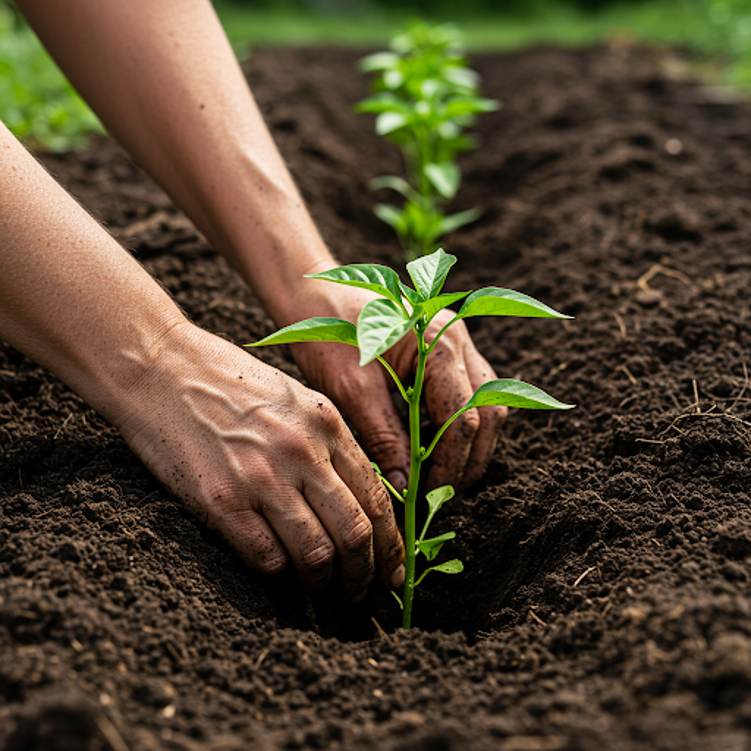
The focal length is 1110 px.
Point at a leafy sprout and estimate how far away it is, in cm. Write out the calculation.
Position in the image: (385, 335)
Edges: (411, 261), (411, 622)
Span in the image = 622 - 261 = 361 px
Actual span ≈ 17.0 cm
Depth = focal length · actual span / span in the image = 1110 · 17.0 / 361 = 52.3 cm
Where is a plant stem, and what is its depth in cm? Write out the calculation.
Position in the image: (414, 489)
Edges: (405, 627), (420, 327)
Span in the image = √((420 - 405)² + (627 - 327)²) = 300 px
Actual span ≈ 15.0 cm
Depth = focal length · actual span / span in the image = 1110 · 15.0 / 300 = 55.5 cm
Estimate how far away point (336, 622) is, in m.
0.600
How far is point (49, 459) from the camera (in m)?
0.598
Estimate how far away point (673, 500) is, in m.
0.585
